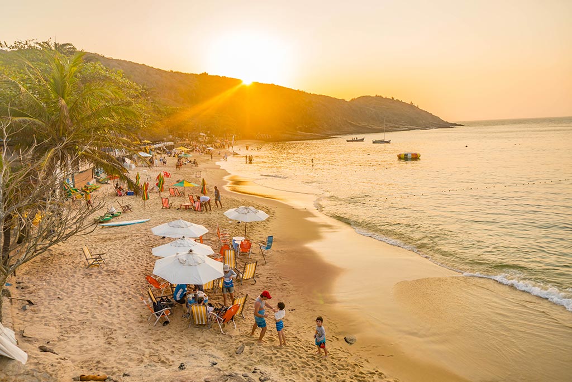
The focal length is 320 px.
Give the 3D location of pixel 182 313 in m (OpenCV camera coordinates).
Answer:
(-2.58, 3.05, 8.12)

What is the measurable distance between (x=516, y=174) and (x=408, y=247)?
29.8 m

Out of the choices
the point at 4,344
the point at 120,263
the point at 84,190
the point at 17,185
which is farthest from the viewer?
the point at 84,190

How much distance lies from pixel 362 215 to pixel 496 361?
41.8ft

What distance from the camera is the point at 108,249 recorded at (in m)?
11.6

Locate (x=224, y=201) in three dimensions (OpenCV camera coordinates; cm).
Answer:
(-400, 71, 2105)

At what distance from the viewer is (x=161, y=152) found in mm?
53094

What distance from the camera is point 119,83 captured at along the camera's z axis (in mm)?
26172

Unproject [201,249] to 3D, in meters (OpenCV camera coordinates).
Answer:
(-2.41, 1.66, 9.26)

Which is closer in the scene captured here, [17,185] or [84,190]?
[17,185]

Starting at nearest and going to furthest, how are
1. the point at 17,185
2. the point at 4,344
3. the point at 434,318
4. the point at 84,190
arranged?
the point at 4,344
the point at 17,185
the point at 434,318
the point at 84,190

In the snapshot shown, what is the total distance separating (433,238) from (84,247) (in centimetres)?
1437

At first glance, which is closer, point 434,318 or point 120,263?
point 434,318

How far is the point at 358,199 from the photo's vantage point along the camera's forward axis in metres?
24.7

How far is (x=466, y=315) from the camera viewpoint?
9047 mm

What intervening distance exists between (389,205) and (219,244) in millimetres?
13737

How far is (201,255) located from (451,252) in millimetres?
10869

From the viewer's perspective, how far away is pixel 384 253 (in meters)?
13.8

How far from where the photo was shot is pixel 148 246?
40.4 ft

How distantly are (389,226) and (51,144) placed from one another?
15.2 m

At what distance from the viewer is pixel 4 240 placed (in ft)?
28.7

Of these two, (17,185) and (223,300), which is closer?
(17,185)

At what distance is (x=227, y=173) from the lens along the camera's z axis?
38625 millimetres
